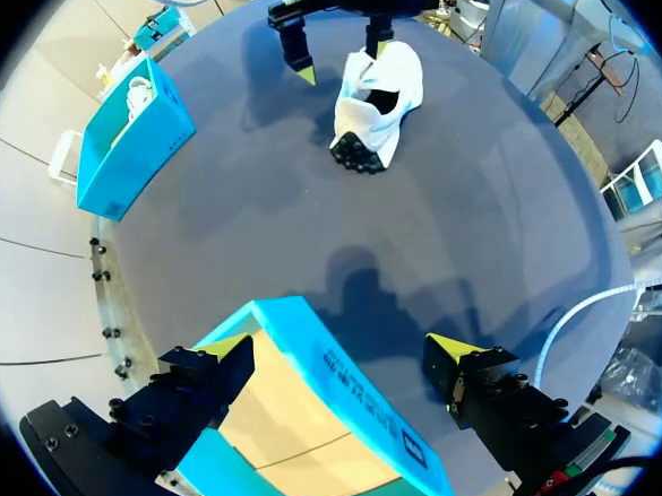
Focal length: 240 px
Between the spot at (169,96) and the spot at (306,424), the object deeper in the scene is the spot at (169,96).
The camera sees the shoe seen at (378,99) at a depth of 298 mm.
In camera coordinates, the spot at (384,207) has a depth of 332 mm.
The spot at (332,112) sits 370 mm from the camera.
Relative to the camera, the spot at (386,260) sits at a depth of 320 mm.
